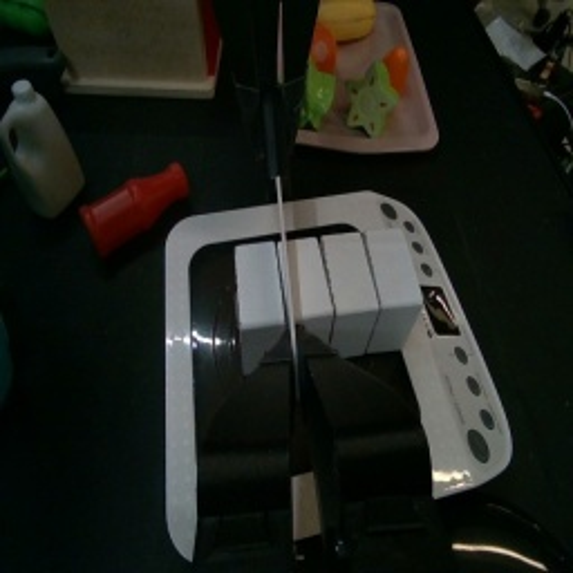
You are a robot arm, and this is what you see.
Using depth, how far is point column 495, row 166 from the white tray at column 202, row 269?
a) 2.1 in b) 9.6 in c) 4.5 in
b) 9.6 in
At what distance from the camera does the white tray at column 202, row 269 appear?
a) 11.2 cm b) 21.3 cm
b) 21.3 cm
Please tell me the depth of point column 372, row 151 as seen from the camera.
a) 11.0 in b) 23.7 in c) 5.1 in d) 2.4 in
a) 11.0 in
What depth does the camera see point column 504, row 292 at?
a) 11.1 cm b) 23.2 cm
b) 23.2 cm
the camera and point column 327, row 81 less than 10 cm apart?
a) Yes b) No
b) No
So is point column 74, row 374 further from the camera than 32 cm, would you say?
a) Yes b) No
b) No
